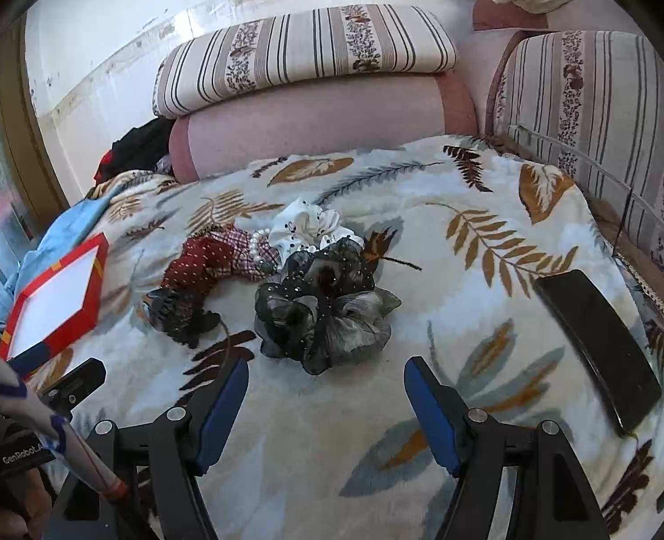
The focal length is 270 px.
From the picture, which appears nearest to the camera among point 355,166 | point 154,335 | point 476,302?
point 476,302

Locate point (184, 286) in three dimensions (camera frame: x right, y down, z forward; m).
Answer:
(-0.124, 0.012, 0.204)

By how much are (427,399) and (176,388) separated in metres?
0.177

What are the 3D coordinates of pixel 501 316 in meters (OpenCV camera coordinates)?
(0.130, 0.033, 0.177)

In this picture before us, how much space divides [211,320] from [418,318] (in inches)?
6.69

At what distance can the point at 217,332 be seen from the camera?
0.688 ft

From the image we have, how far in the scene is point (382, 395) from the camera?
15.0 cm

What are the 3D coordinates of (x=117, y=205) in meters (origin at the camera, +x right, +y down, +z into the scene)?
(-0.569, -0.185, 0.544)

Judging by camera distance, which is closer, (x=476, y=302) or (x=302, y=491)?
(x=302, y=491)

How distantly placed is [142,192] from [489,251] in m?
0.765

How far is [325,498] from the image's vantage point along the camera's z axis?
107 mm

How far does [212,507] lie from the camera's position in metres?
0.100

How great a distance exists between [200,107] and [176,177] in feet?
0.679

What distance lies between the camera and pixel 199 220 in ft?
1.260

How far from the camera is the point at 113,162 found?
67.5 cm

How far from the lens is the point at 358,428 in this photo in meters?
0.136

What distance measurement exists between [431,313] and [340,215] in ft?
0.580

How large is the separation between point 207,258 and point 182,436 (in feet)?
0.600

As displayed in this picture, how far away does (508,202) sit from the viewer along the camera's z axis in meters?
0.307

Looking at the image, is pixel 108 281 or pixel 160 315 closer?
pixel 160 315

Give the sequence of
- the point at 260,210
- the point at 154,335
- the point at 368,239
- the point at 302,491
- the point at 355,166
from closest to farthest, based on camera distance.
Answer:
1. the point at 302,491
2. the point at 154,335
3. the point at 368,239
4. the point at 260,210
5. the point at 355,166

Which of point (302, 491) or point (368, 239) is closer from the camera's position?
point (302, 491)

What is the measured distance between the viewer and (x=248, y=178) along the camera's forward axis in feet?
1.596
